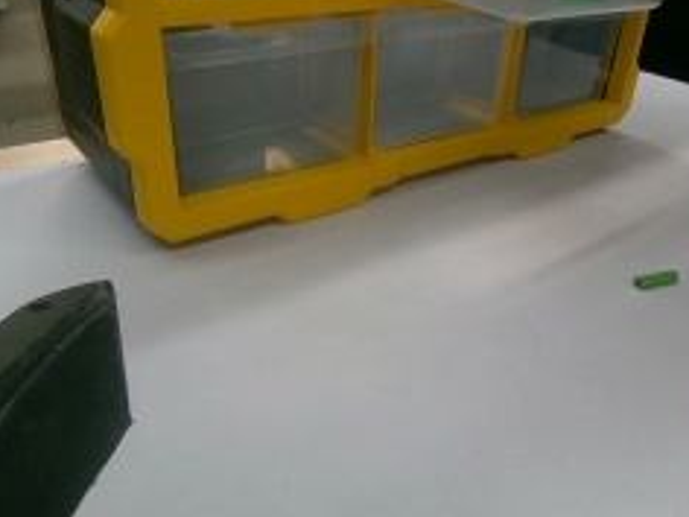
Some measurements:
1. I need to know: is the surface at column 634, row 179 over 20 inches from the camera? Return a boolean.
False
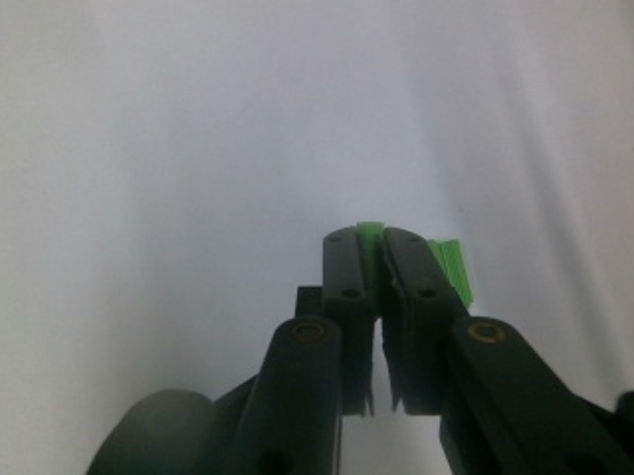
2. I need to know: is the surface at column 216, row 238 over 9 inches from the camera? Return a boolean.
False
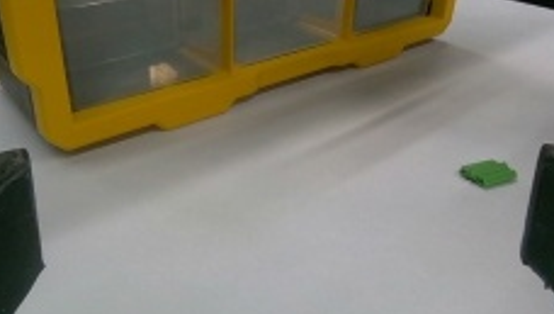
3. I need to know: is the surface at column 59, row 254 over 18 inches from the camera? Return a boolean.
False
